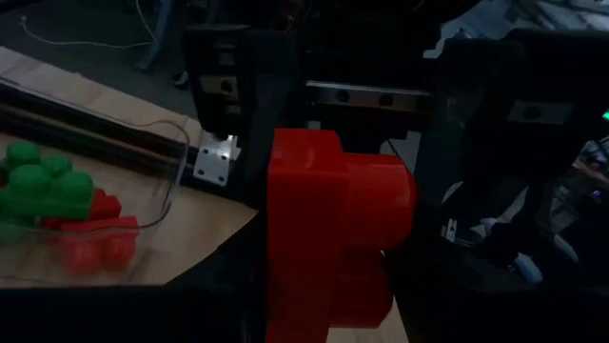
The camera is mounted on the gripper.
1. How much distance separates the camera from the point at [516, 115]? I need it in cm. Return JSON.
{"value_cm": 12.4}
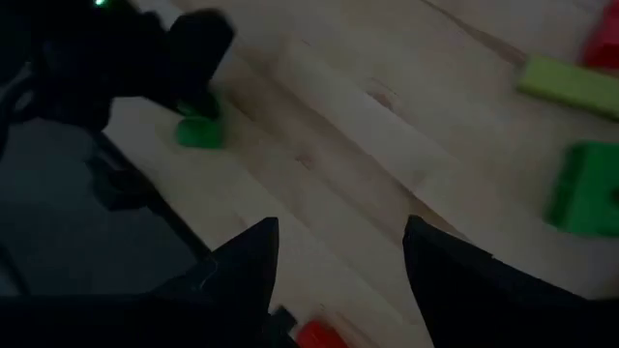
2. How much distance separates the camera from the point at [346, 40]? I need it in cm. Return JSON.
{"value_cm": 29.7}
